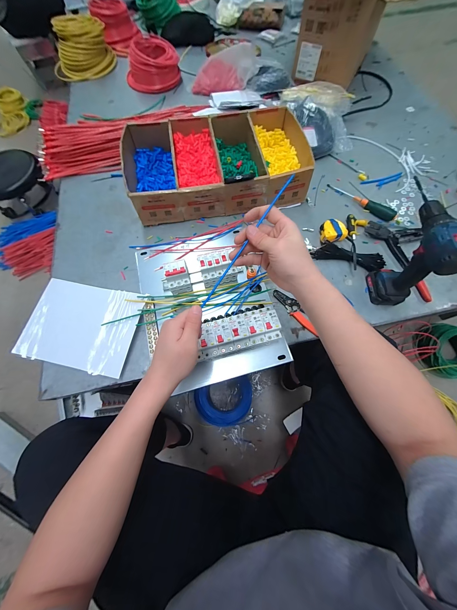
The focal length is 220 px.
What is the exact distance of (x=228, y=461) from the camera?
2.651 ft

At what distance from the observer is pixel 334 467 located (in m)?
0.38

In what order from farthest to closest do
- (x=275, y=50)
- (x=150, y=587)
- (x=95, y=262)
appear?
(x=275, y=50)
(x=95, y=262)
(x=150, y=587)

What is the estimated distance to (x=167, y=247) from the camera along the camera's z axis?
2.077ft

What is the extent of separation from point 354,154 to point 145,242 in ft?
2.69

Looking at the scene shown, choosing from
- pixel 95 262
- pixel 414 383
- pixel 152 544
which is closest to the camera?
pixel 414 383

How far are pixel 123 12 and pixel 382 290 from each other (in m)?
1.82

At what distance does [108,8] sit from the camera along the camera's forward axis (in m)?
1.12

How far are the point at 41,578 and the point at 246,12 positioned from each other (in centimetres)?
209.5

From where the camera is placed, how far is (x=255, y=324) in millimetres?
466

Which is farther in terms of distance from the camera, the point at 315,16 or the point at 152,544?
the point at 315,16

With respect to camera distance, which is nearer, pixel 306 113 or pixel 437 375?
pixel 306 113

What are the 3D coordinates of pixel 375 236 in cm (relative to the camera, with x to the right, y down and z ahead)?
(44.4, -20.7, 65.5)

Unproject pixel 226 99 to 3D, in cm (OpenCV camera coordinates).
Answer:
(-1.0, -84.2, 88.7)

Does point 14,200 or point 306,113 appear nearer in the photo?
point 306,113

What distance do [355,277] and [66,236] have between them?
846 mm

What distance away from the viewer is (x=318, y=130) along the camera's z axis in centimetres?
77.3

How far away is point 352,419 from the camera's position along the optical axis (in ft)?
1.19

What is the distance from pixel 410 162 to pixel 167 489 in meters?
1.26

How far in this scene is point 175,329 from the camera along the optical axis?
32.1 cm

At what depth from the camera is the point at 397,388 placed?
0.931ft

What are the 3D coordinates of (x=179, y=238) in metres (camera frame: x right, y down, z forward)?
(-0.148, -0.199, 0.653)

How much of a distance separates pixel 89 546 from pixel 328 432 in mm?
375
